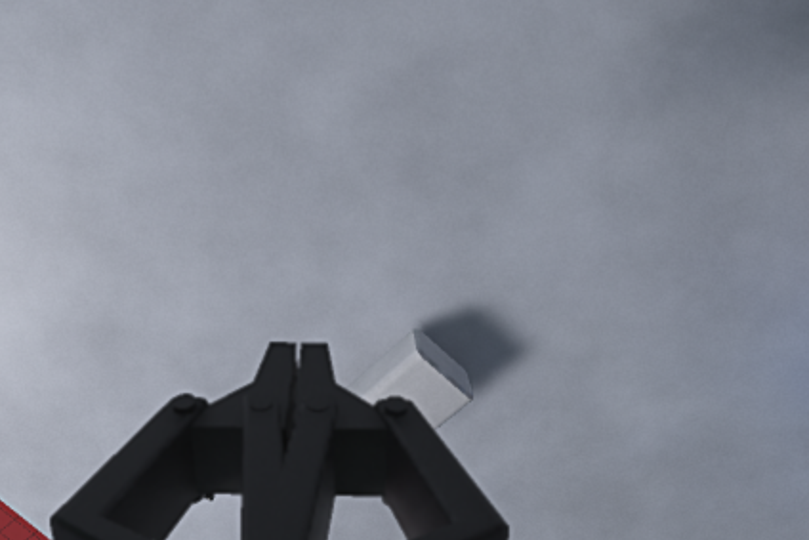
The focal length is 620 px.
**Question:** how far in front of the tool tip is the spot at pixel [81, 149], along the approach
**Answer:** 9.2 cm

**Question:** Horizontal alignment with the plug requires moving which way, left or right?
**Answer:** right

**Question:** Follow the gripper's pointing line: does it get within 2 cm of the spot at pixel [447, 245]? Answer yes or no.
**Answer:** no

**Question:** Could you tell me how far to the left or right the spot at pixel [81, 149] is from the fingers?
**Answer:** left by 8.6 cm

